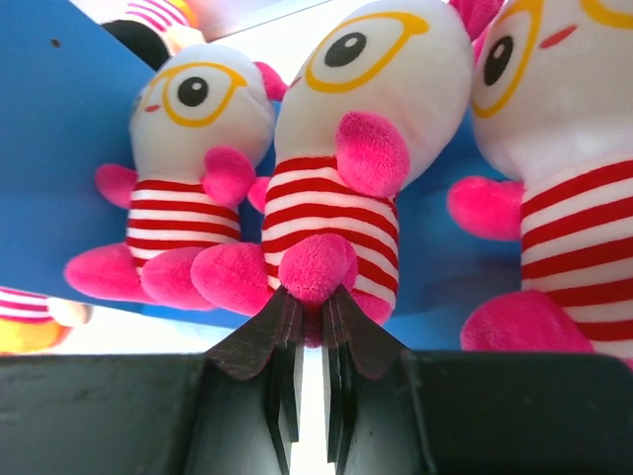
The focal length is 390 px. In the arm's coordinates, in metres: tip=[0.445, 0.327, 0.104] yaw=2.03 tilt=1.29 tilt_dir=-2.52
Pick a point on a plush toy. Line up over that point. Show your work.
Plush toy: pixel (203, 118)
Going straight down, the gripper lands at: (306, 285)
Error right in the picture ≈ -0.081 m
Error up in the picture ≈ 0.117 m
Picture right, in the arm's axes = (cos(yaw), sin(yaw)) = (cos(2.03), sin(2.03)) = (-0.443, 0.896)
Picture up, in the arm's axes = (-sin(yaw), cos(yaw)) = (-0.896, -0.443)
Move = error right × picture right + error up × picture up = -0.081 × (-0.443, 0.896) + 0.117 × (-0.896, -0.443) = (-0.069, -0.124) m
Goal = tip + move = (0.445, 0.327) + (-0.069, -0.124) = (0.376, 0.203) m
Length of the move = √((-0.069)² + (-0.124)²) = 0.142 m
Lined up before moving (within 0.02 m)? 0.142 ≥ 0.02, so no
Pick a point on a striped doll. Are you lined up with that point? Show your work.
Striped doll: pixel (366, 119)
Going straight down, the gripper lands at: (306, 285)
Error right in the picture ≈ 0.029 m
Error up in the picture ≈ 0.064 m
Picture right, in the arm's axes = (cos(yaw), sin(yaw)) = (cos(2.03), sin(2.03)) = (-0.443, 0.896)
Picture up, in the arm's axes = (-sin(yaw), cos(yaw)) = (-0.896, -0.443)
Move = error right × picture right + error up × picture up = 0.029 × (-0.443, 0.896) + 0.064 × (-0.896, -0.443) = (-0.070, -0.002) m
Goal = tip + move = (0.445, 0.327) + (-0.070, -0.002) = (0.375, 0.325) m
Length of the move = √((-0.070)² + (-0.002)²) = 0.070 m
Lined up (within 0.02 m)? 0.070 ≥ 0.02, so no
